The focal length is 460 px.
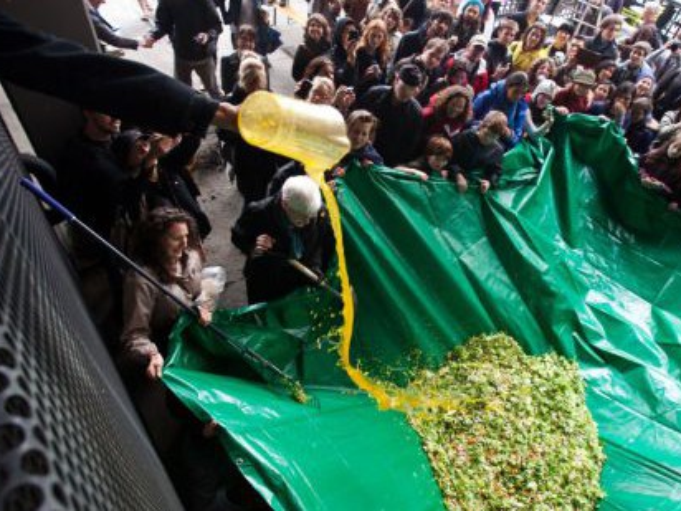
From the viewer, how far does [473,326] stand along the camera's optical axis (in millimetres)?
2917

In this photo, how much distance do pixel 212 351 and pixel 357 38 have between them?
11.9 feet

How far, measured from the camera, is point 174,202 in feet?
9.85

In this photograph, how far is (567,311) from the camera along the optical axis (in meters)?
2.98

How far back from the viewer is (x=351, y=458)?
2.07 meters

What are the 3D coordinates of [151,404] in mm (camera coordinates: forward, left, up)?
(2589, 997, -796)

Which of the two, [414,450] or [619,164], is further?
[619,164]

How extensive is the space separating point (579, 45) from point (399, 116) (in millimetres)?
3225

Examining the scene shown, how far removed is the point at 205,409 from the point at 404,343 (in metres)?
1.31

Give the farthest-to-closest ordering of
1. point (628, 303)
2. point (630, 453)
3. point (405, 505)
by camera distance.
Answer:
point (628, 303)
point (630, 453)
point (405, 505)

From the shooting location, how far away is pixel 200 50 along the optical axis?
4553 mm

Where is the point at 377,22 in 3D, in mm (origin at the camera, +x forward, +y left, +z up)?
(4198, -355, 2141)

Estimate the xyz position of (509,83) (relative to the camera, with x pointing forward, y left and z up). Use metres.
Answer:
(4.10, -1.58, 1.60)

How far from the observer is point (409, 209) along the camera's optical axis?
2961mm

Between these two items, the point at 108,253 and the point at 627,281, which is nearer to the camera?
the point at 108,253

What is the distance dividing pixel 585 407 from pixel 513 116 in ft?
9.17

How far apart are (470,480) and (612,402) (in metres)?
1.12

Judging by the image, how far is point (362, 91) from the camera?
436cm

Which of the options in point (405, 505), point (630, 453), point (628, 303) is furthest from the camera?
point (628, 303)

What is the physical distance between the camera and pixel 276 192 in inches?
110

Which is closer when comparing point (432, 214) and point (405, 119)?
point (432, 214)

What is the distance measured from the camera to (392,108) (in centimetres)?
367

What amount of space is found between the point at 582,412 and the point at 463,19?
16.2 ft
